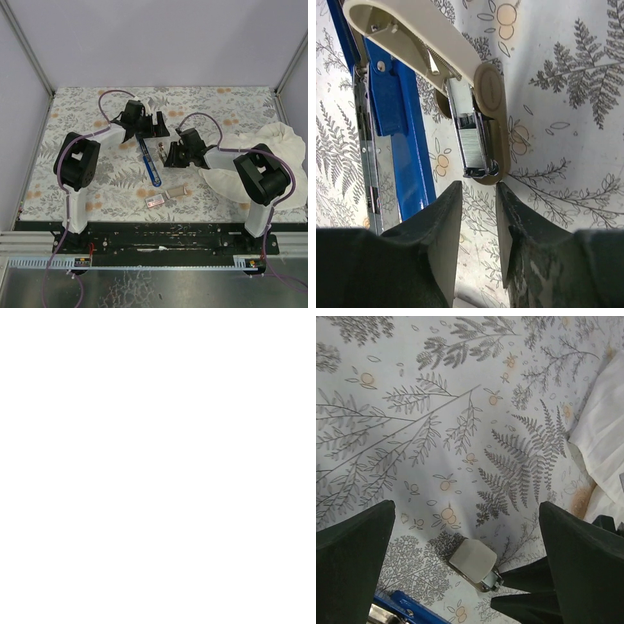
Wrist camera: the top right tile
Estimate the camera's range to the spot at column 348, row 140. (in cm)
Approximately 23.5 centimetres
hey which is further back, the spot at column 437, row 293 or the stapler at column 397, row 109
The stapler at column 397, row 109
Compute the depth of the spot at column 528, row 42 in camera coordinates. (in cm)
Approximately 12.0 centimetres
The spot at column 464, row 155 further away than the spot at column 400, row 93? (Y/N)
N
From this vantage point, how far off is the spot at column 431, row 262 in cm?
Approximately 6.1 centimetres
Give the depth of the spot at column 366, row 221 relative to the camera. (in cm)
Approximately 25.6 centimetres
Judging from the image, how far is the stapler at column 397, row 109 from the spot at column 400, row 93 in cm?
Approximately 1.1 centimetres
